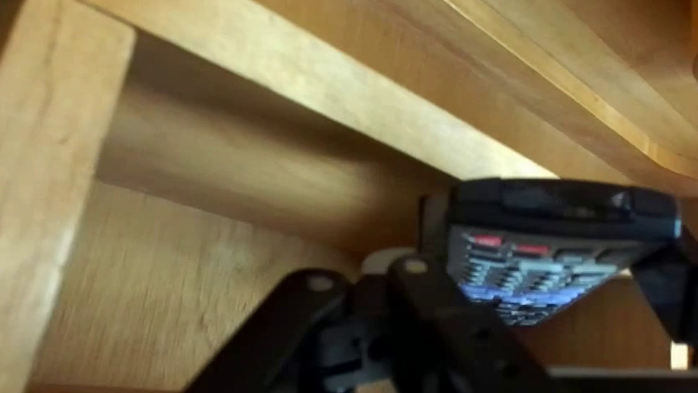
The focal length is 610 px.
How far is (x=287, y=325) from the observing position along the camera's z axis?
0.106m

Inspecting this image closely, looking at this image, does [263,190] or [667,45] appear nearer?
[263,190]

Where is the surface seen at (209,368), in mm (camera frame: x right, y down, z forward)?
(-21, 26, 98)

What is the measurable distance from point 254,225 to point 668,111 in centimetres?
34.4

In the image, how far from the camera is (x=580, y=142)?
50.0 centimetres

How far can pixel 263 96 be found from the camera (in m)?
0.140

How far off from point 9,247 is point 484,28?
1.020ft

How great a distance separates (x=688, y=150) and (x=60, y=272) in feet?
1.767

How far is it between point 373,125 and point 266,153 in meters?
0.040

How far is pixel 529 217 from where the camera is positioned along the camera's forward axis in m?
0.129

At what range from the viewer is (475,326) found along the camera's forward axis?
0.316ft

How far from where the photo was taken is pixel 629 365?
280 millimetres

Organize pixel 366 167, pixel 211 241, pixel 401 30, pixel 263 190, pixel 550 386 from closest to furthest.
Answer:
1. pixel 550 386
2. pixel 366 167
3. pixel 263 190
4. pixel 211 241
5. pixel 401 30

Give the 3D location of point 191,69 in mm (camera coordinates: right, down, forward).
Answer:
(-33, -27, 133)

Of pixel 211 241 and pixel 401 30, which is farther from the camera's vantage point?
pixel 401 30

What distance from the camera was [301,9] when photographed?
0.322 metres

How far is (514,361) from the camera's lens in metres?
0.088

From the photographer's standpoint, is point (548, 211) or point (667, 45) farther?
point (667, 45)

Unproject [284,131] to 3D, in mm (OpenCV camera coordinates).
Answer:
(-16, -17, 161)

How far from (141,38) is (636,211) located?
0.106 metres

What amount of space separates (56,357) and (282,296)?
0.526ft

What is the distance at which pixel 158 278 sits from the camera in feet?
0.868

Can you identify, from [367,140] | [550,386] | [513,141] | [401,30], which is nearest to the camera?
[550,386]
